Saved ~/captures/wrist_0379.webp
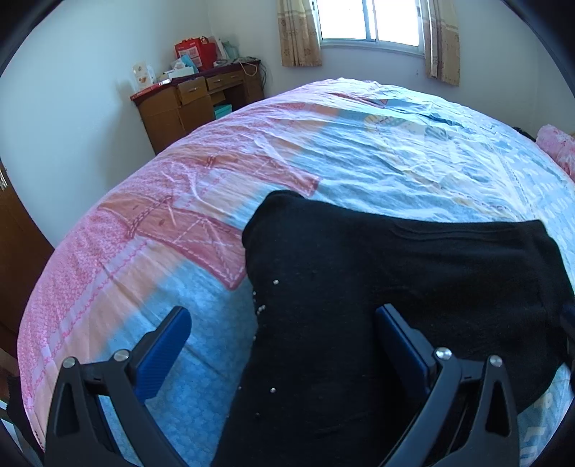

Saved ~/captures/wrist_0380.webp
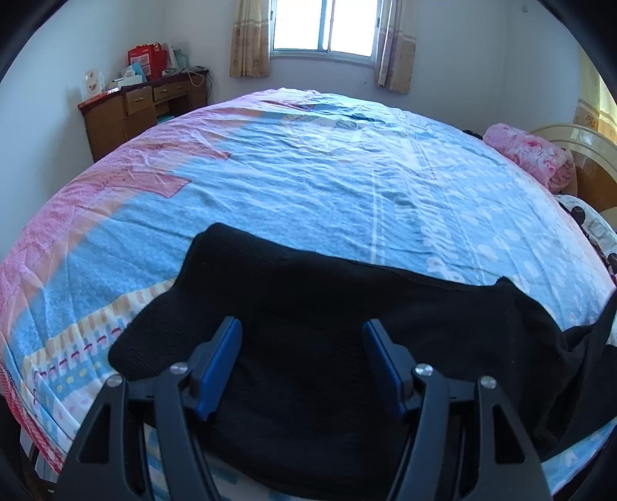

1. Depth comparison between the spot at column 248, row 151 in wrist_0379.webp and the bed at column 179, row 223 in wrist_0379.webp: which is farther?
The spot at column 248, row 151 in wrist_0379.webp
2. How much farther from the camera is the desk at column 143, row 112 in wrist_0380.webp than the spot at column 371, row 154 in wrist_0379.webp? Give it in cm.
87.2 cm
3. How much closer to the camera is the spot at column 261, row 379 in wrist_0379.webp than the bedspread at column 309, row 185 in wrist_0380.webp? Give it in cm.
19.3 cm
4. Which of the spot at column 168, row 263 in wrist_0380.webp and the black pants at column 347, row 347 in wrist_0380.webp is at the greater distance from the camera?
The spot at column 168, row 263 in wrist_0380.webp
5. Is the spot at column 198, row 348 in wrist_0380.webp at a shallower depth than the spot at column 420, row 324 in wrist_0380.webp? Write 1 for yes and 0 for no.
1
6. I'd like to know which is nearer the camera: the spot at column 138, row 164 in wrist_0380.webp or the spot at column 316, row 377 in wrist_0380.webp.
The spot at column 316, row 377 in wrist_0380.webp
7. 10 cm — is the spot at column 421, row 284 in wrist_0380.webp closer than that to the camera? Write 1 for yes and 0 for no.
0
